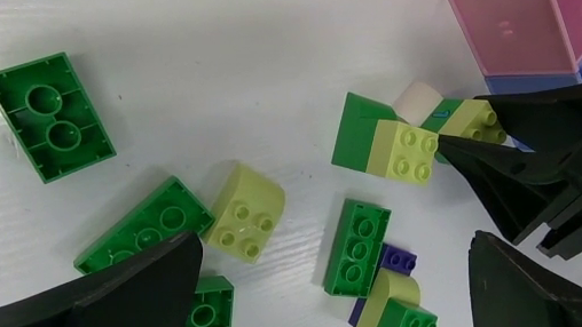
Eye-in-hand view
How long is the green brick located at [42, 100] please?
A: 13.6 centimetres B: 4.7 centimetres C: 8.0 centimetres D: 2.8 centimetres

B

